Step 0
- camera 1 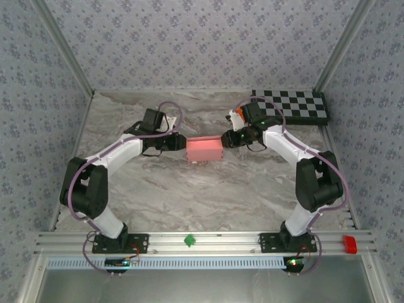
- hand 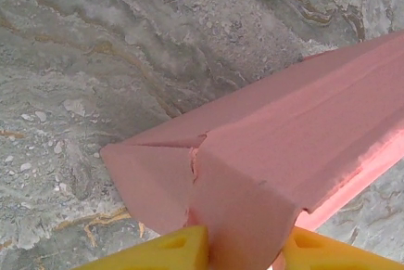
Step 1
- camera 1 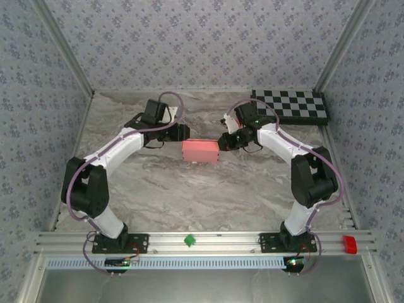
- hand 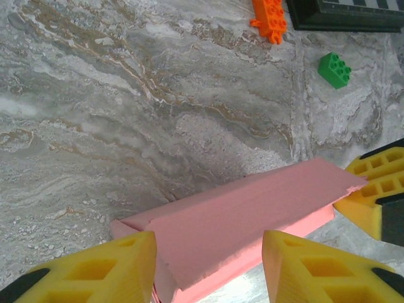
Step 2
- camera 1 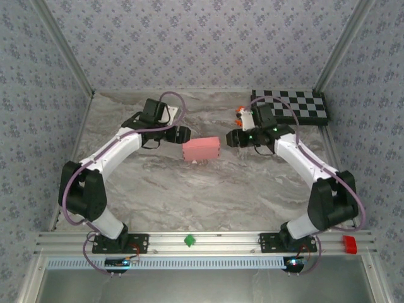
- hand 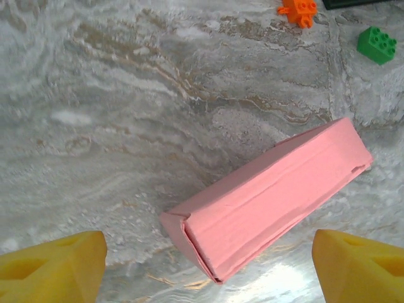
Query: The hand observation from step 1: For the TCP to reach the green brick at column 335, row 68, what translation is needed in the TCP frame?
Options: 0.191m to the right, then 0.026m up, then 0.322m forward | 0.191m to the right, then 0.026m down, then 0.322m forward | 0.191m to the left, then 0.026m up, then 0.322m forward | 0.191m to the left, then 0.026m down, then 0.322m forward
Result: 0.191m to the right, then 0.026m up, then 0.322m forward
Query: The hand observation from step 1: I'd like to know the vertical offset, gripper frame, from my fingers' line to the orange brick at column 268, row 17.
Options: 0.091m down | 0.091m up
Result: 0.091m up
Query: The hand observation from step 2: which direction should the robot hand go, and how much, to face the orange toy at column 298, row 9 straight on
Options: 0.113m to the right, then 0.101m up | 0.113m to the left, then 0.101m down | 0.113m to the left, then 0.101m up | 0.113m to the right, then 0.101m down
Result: 0.113m to the right, then 0.101m up
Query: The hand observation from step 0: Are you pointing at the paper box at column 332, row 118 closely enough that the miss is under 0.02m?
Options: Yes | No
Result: No
